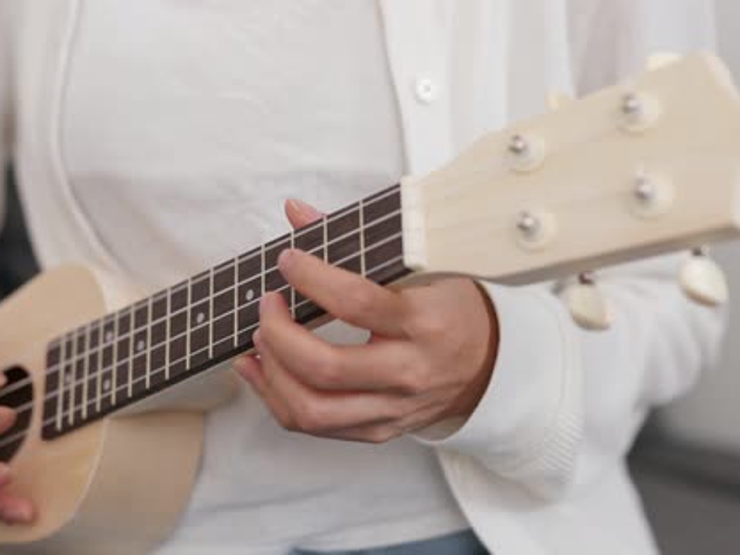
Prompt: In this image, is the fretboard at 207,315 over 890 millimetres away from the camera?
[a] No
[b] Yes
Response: a

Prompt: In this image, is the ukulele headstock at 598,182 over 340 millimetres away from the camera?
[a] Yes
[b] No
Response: a

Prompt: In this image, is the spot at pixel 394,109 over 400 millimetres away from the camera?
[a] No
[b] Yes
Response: b

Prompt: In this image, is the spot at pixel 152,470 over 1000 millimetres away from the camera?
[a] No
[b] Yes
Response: a

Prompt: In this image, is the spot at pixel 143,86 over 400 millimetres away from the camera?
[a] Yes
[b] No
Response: a

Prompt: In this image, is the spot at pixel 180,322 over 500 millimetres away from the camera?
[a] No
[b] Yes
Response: b

